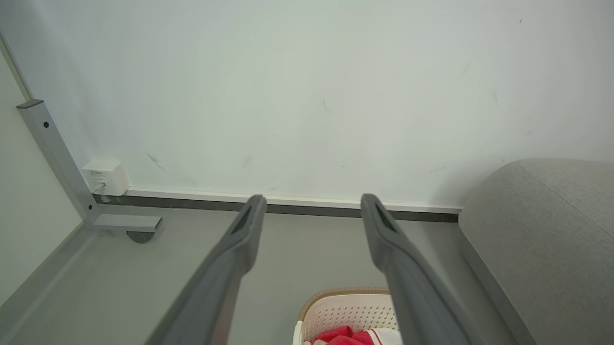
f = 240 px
### Given 96 centimeters, is the slanted grey metal post seen at column 54, row 153 nearer the camera than that?
a: No b: Yes
b

### Work out how far the surface at column 157, row 191 is from the slanted grey metal post seen at column 54, row 153.
a: 104 centimeters b: 27 centimeters c: 53 centimeters d: 204 centimeters
b

### I need the actual distance from the surface at column 479, row 291 to the surface at column 299, row 40, not the on-screen one.
a: 18 centimeters b: 8 centimeters c: 37 centimeters d: 78 centimeters
d

